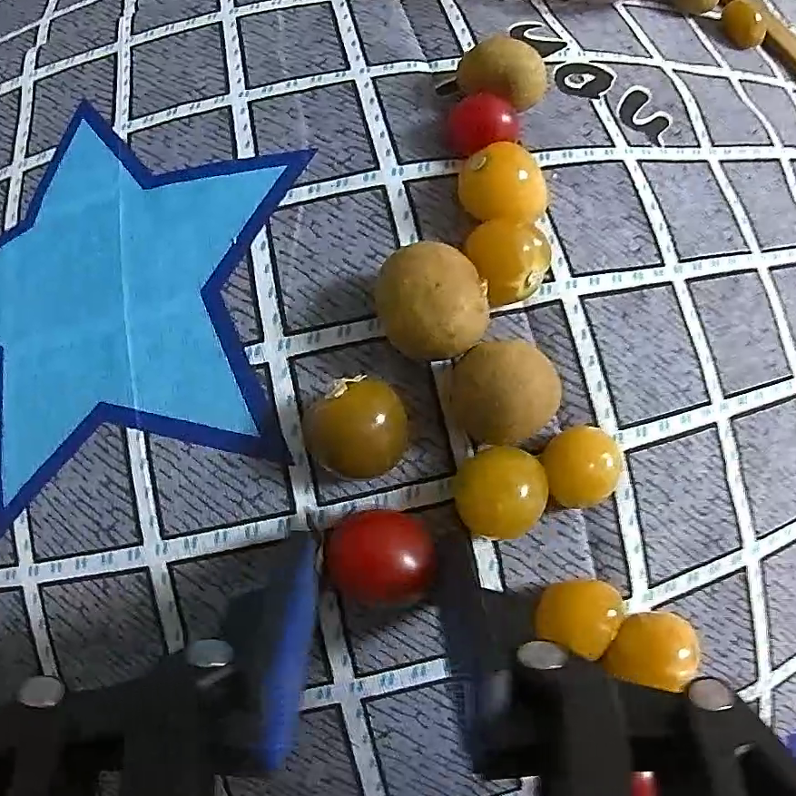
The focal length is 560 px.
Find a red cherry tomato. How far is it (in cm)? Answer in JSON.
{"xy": [381, 556], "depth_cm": 11.0}
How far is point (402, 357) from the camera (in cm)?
13.7
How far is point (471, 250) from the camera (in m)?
0.13
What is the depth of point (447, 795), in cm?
11.4
